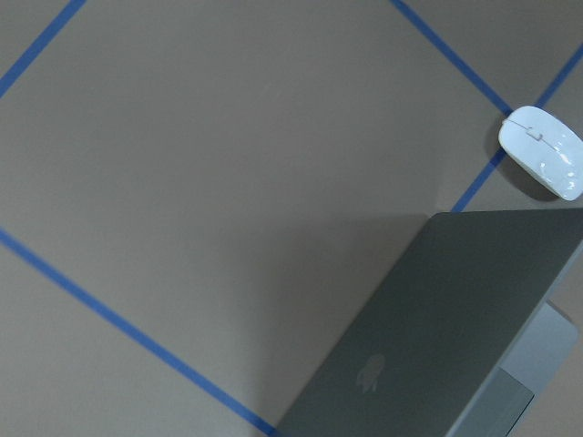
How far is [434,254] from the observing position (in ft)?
1.204

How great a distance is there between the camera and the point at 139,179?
0.381 meters

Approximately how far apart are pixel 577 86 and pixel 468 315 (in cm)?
32.7

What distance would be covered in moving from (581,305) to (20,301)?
562 mm

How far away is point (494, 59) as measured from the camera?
0.429 metres

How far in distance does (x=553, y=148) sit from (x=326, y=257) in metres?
0.250

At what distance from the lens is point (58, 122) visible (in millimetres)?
370

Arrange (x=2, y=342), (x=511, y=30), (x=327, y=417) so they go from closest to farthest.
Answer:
(x=327, y=417) → (x=2, y=342) → (x=511, y=30)

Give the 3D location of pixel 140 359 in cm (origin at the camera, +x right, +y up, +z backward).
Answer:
(-13.8, -12.7, -38.8)

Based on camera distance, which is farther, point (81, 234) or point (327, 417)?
point (81, 234)

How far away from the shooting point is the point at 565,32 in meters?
0.441

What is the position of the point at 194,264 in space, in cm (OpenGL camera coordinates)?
(-9.0, -4.1, -39.2)

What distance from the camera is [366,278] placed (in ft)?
1.371

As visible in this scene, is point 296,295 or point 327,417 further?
point 296,295

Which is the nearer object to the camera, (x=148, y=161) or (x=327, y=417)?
(x=327, y=417)

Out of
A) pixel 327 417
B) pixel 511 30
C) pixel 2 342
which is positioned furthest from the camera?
pixel 511 30

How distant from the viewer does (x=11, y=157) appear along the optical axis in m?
0.364

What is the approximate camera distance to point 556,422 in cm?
46.0

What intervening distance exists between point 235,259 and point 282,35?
21.4 cm

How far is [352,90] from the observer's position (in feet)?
1.336

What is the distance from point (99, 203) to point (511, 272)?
13.05 inches

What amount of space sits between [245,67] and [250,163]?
0.088 m

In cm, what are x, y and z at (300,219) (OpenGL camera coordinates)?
(0.8, 0.0, -40.5)
